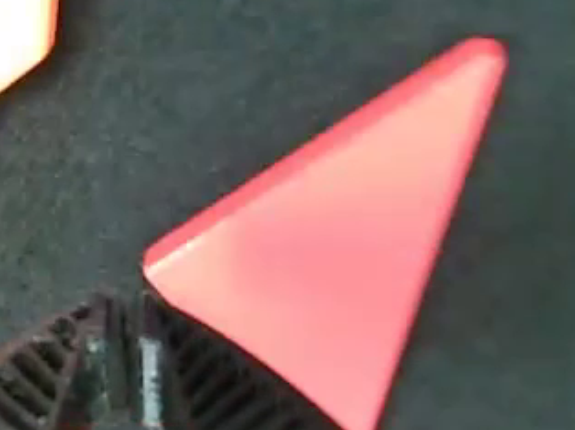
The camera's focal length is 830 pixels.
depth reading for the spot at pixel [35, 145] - 14.4 cm
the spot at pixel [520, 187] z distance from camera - 15.7 cm
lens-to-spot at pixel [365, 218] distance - 15.4 cm
